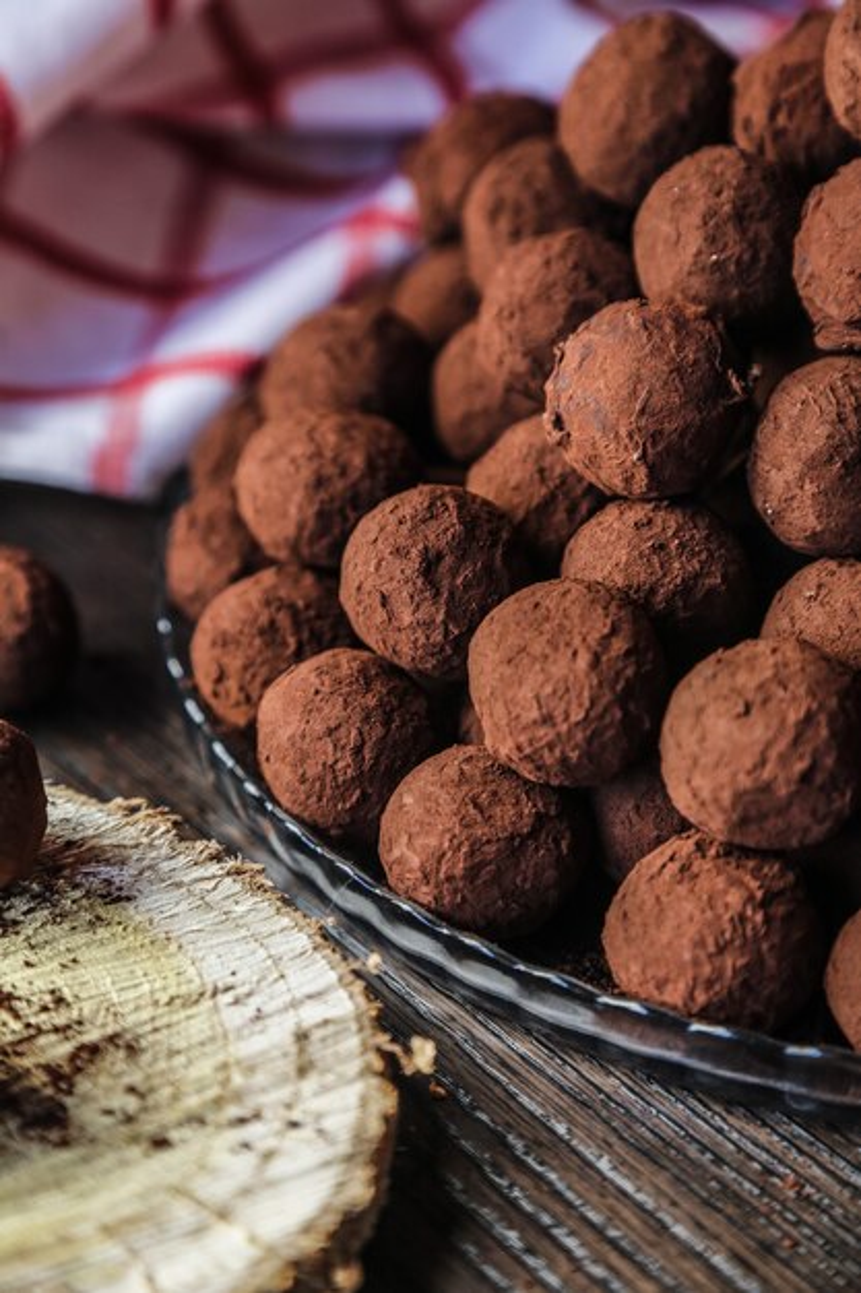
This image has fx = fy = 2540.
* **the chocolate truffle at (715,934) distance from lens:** 32.2 centimeters.
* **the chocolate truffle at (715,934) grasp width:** 2.8 centimeters.
